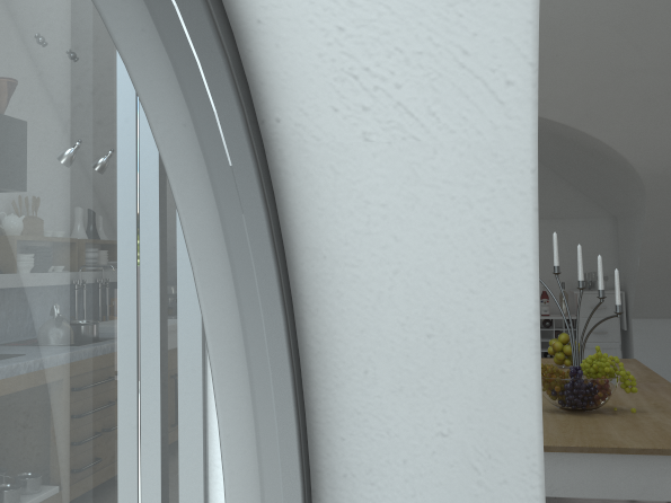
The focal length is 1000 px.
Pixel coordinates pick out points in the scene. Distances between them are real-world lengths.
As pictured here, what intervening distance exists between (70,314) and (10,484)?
5.42m

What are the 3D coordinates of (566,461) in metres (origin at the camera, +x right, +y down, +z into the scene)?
(0.83, 0.75, 3.80)

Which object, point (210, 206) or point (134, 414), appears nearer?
point (210, 206)

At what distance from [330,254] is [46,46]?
106ft

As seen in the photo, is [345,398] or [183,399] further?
[183,399]

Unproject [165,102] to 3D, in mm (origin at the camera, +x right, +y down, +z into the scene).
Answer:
(-2527, -2215, 14602)

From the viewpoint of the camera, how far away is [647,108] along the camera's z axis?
7498 millimetres

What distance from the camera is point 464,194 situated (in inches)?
39.2

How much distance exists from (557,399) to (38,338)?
95.1ft

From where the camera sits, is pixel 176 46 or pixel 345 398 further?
pixel 176 46

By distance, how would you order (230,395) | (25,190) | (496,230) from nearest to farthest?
(496,230)
(230,395)
(25,190)

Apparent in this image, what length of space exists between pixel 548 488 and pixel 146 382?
1189 centimetres

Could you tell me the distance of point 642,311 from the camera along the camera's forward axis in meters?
9.56

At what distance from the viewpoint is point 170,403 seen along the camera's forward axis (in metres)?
16.9

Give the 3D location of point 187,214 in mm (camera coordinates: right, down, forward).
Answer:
(-2153, -530, 14487)

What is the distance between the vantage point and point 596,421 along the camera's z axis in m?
4.33

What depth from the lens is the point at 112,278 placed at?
3069 centimetres

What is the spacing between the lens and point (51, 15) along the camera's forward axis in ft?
101

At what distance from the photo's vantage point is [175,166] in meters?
14.6

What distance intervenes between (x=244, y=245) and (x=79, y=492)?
18.7 m

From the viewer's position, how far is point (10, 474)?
101 ft

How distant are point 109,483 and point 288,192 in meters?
29.5

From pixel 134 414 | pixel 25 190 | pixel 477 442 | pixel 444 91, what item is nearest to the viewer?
pixel 444 91
